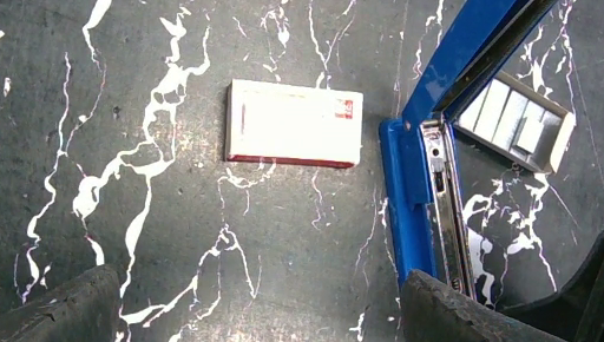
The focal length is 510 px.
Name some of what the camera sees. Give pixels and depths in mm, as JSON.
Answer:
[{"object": "red-and-white staple box", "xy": [295, 124], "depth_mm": 260}]

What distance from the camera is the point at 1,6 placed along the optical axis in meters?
0.237

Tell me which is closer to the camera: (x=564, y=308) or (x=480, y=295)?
(x=564, y=308)

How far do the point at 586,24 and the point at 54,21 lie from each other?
1.017ft

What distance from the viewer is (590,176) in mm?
332

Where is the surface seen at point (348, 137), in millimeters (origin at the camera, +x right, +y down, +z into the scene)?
(23, -17, 267)

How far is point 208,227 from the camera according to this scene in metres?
0.259

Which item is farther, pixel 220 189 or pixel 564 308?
pixel 220 189

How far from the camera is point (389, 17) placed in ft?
0.974

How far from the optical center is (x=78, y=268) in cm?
23.8

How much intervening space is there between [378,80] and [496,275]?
5.32 inches

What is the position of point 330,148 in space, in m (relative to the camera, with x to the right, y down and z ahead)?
(0.014, -0.011, 0.264)

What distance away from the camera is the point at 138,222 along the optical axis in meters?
0.249

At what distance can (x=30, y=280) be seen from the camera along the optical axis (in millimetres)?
231

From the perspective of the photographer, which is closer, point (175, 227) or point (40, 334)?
point (40, 334)

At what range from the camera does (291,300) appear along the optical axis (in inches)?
10.61

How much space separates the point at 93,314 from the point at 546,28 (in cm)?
31.2

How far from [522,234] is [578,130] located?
7.6 centimetres
